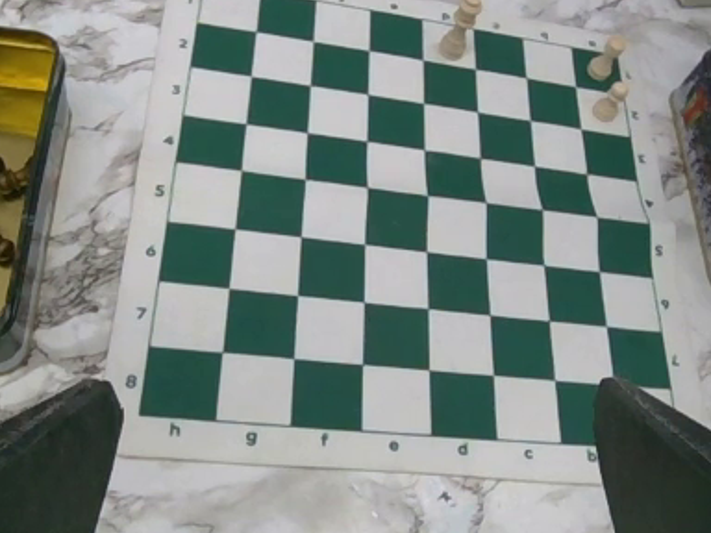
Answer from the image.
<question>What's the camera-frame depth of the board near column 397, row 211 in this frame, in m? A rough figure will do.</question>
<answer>0.48</answer>
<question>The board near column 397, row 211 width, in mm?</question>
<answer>331</answer>
